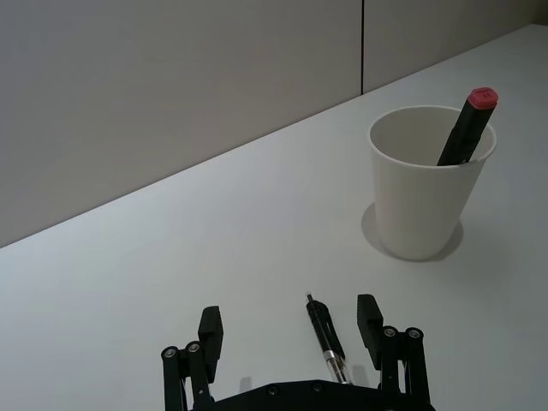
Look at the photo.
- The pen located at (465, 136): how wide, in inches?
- 0.6 in
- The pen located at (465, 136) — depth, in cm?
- 20.2 cm
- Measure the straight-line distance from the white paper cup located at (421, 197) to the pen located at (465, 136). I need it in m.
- 0.054 m
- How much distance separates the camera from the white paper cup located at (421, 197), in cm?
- 24.2 cm
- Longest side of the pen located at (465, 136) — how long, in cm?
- 5.2 cm
